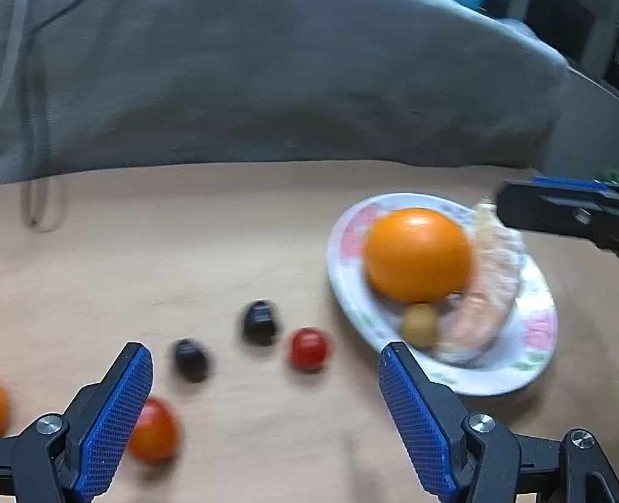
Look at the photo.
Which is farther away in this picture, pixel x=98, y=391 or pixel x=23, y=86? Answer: pixel x=23, y=86
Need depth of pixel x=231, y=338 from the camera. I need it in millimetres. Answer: 213 mm
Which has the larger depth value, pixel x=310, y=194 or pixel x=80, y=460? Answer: pixel x=310, y=194
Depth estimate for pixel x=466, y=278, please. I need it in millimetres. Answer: 236 mm
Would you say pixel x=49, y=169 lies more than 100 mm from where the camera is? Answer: yes
